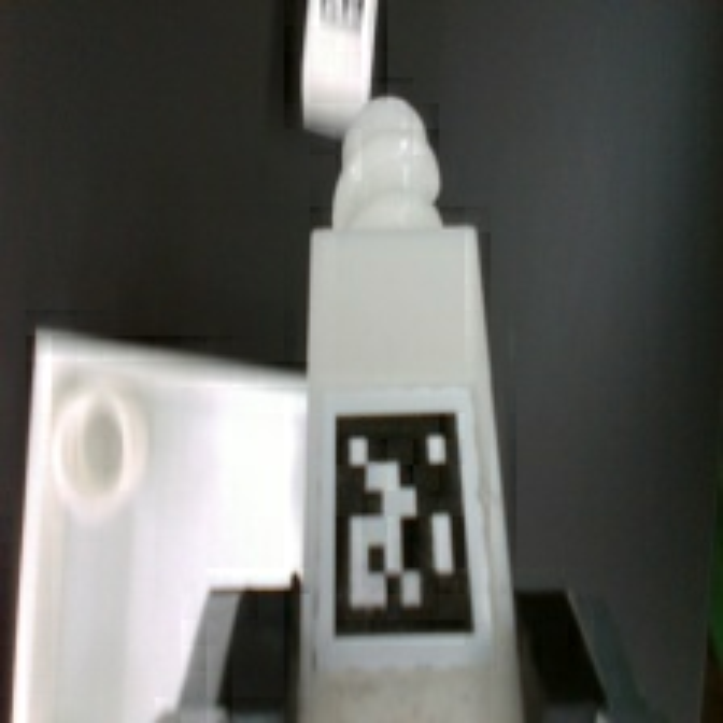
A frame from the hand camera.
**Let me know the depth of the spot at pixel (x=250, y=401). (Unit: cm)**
24.6 centimeters

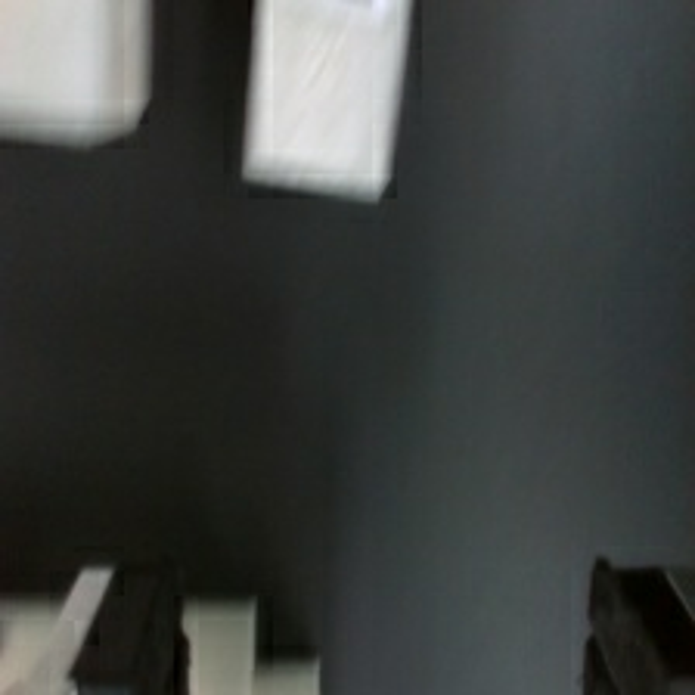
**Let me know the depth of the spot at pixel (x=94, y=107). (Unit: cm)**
10.5 centimeters

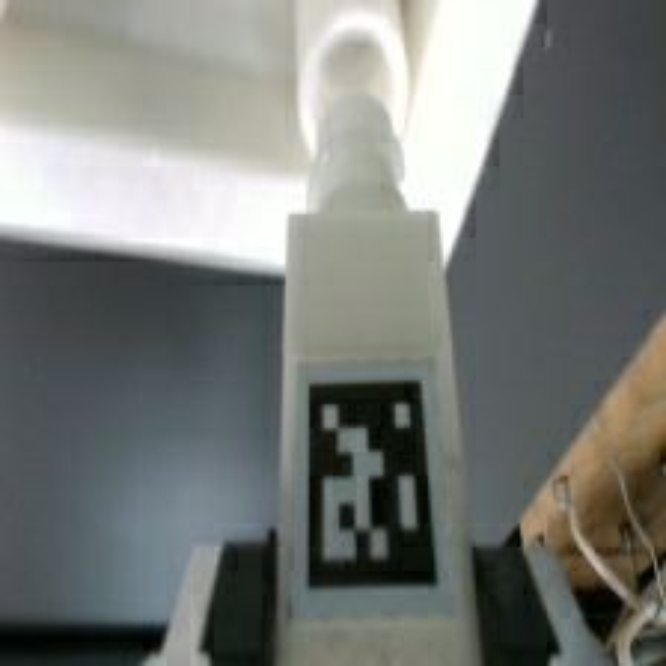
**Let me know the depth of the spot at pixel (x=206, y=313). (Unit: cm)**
22.6 centimeters

